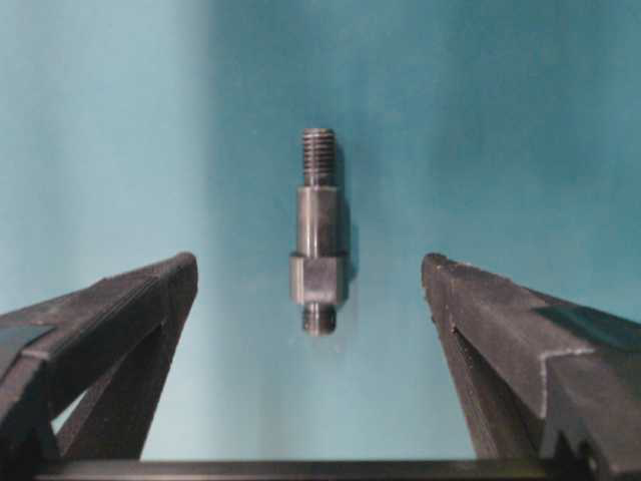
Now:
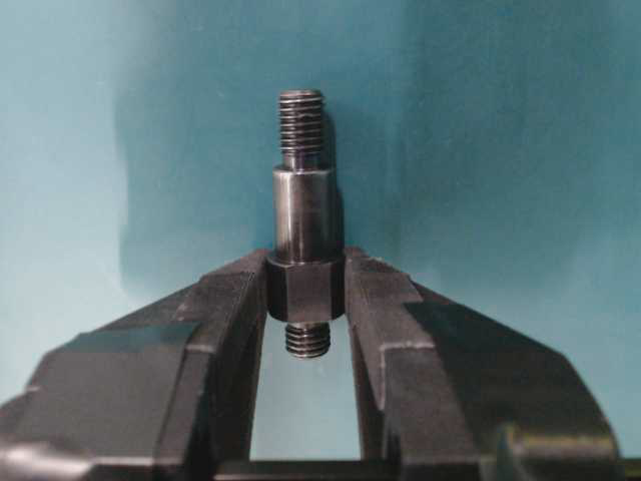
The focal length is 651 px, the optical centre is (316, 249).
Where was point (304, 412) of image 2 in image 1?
[316, 382]
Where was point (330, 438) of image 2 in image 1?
[337, 405]
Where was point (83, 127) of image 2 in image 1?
[143, 155]
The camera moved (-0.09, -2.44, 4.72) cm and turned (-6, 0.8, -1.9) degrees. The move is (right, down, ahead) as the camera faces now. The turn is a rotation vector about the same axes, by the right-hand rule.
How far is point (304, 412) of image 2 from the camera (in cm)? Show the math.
Match in image 1: (316, 382)
Lens distortion: small
Without the rotation = (316, 382) rotated by (6, -0.8, 1.9) degrees = (304, 312)
Parallax in y = 312 - 412 = -100 px
Pixels from centre = 312 - 249 = 63 px
Depth = (focal length * move down - pixels from centre * move ahead) / parallax = (651 * (-2.44) - 63 * 4.72) / (-100) = (-1588.44 - 297.36) / (-100) = -1885.8 / (-100) = 18.9 cm
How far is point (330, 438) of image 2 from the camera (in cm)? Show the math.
Match in image 1: (337, 405)
Lens distortion: small
Without the rotation = (337, 405) rotated by (6, -0.8, 1.9) degrees = (324, 335)
Parallax in y = 335 - 438 = -103 px
Pixels from centre = 335 - 249 = 86 px
Depth = (focal length * move down - pixels from centre * move ahead) / parallax = (651 * (-2.44) - 86 * 4.72) / (-103) = (-1588.44 - 405.92) / (-103) = -1994.36 / (-103) = 19.4 cm
